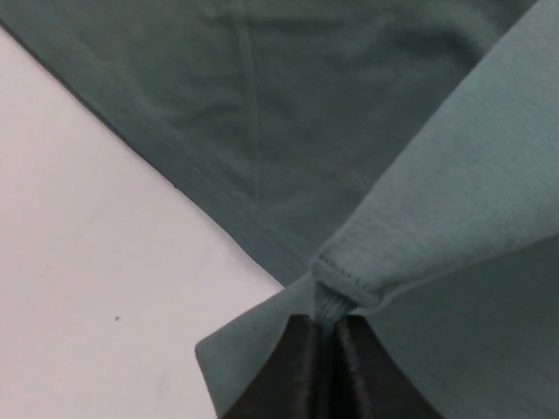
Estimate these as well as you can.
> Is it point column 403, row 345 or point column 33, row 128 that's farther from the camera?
point column 33, row 128
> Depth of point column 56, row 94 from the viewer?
0.339 m
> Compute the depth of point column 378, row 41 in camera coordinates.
0.290 m
